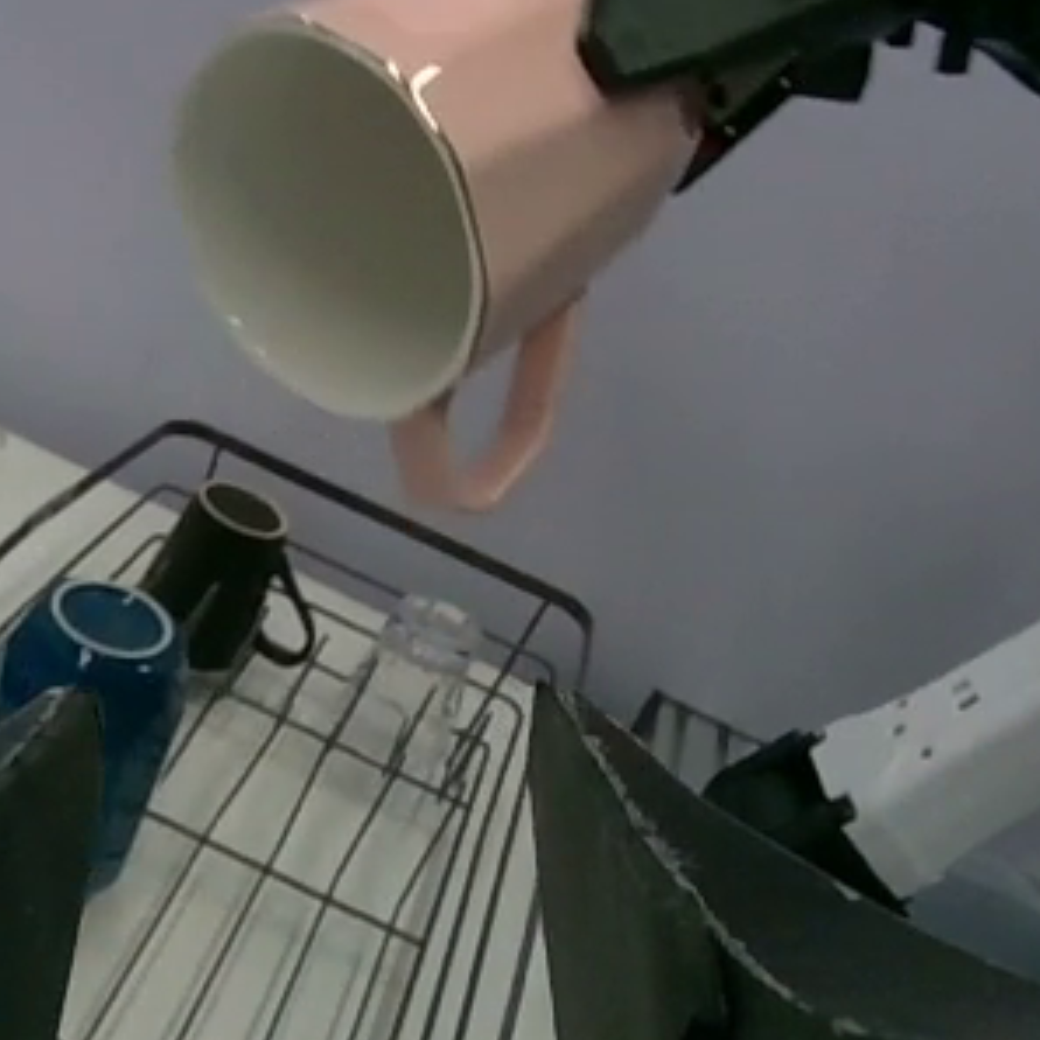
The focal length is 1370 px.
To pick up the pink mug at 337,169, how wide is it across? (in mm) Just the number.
86
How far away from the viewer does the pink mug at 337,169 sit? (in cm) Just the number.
29.2
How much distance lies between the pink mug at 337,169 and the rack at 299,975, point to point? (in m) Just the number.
0.393
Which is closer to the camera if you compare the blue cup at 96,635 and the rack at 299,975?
blue cup
